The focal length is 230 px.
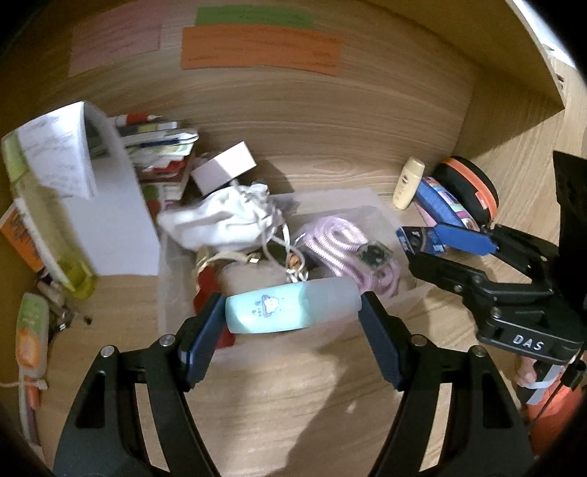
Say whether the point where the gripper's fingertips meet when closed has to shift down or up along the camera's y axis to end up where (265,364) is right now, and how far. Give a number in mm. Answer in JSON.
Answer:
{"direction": "down", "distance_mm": 73}

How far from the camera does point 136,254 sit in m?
0.197

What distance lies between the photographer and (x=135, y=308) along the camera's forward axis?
0.601ft

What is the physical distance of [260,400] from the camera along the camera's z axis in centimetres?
14.4

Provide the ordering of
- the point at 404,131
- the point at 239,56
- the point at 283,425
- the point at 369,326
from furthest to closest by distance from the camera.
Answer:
the point at 404,131 → the point at 239,56 → the point at 283,425 → the point at 369,326

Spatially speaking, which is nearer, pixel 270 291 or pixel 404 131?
pixel 270 291

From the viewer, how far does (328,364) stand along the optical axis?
173 millimetres

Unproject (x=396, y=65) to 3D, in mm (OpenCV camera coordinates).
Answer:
(187, -307, 280)

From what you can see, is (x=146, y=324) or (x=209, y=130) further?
(x=209, y=130)

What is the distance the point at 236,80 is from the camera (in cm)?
26.1

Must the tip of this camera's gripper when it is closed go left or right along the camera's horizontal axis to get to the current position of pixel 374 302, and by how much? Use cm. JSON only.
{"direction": "right", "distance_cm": 4.1}

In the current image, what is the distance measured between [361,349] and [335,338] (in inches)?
1.12

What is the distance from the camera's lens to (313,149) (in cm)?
37.2

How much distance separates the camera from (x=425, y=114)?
35.7 centimetres

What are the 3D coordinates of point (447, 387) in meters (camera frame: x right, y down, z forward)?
(0.158, 0.153, 0.149)

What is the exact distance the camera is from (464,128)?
331 millimetres

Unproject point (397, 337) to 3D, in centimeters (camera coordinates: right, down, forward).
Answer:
(4.2, 4.0, 7.6)

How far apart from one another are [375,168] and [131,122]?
0.434 m

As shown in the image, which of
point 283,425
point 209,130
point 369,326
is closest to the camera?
point 369,326

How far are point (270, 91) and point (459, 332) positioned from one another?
1.369 feet

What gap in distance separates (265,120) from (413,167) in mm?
258

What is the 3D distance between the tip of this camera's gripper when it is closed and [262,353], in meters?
0.074

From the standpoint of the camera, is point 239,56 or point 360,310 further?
point 239,56

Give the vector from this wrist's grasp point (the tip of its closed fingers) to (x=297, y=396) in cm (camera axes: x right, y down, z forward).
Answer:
(0.5, 9.5, 2.0)

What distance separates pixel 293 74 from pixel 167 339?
0.354 metres

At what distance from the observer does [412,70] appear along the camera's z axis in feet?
0.944

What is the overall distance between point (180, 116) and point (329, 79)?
23.7 cm
